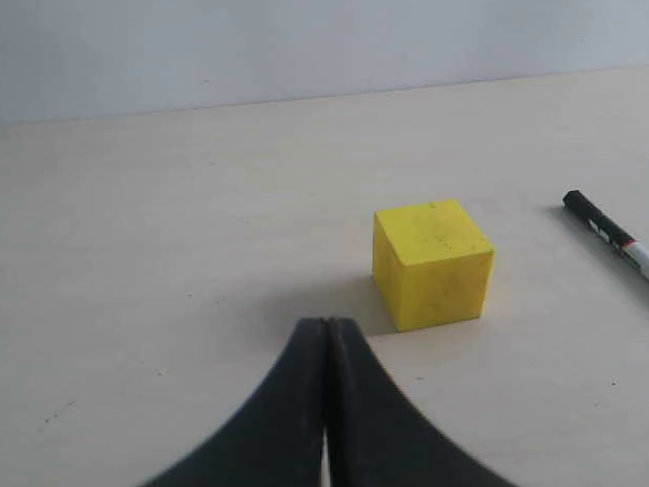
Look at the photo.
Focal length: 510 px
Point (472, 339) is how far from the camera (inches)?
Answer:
approximately 13.4 inches
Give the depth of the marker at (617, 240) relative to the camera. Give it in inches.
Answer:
approximately 15.6 inches
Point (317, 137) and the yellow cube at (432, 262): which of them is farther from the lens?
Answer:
point (317, 137)
